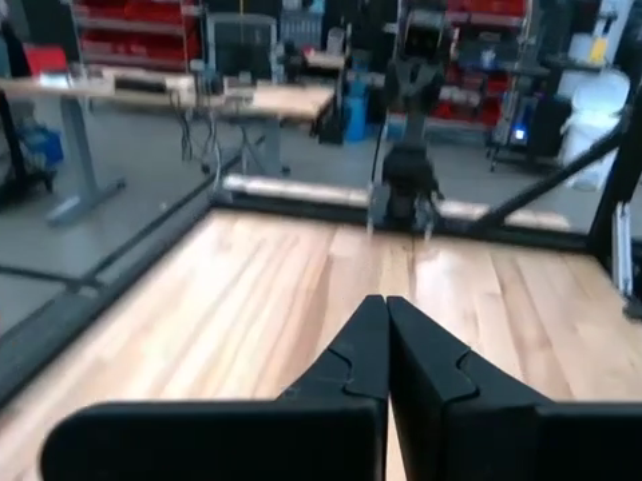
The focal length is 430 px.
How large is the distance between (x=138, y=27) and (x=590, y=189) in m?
4.846

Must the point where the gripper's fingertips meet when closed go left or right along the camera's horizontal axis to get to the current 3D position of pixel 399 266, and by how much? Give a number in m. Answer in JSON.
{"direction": "right", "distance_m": 0.112}

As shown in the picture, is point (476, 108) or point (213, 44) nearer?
point (476, 108)

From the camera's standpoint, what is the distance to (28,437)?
405 millimetres

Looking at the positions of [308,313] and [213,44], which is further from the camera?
[213,44]

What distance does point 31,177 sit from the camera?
116.99 inches

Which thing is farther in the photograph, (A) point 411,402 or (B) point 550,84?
(B) point 550,84

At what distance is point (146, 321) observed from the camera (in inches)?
21.93

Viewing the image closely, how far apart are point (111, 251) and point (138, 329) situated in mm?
2090

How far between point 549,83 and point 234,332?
4.031m

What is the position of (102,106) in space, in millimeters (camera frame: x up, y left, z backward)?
(1579, 2559, -5236)

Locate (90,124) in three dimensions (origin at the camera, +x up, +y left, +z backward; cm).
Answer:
(117.9, 234.4, -455.1)

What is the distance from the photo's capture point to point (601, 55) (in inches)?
135.26

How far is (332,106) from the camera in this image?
2487mm

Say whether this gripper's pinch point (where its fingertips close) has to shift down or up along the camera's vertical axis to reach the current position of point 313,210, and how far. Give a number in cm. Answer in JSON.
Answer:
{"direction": "up", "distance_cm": 7.9}

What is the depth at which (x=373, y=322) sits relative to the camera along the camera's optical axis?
87mm

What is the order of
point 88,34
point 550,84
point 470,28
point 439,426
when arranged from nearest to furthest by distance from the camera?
point 439,426, point 550,84, point 470,28, point 88,34

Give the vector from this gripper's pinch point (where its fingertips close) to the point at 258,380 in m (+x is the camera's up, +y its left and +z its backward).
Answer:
(-0.132, 0.084, -0.367)

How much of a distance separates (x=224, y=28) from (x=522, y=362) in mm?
3187

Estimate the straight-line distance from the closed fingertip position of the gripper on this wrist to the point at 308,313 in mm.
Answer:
482

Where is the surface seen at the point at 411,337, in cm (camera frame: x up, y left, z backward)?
(-1.8, -1.7, -8.0)

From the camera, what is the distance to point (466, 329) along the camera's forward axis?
56.6 centimetres

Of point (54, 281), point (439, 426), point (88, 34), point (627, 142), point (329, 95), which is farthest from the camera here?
point (88, 34)

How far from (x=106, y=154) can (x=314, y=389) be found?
13.902 ft

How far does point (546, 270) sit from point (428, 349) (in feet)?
2.423

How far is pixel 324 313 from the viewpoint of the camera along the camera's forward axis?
23.00 inches

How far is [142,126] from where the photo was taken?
4625 mm
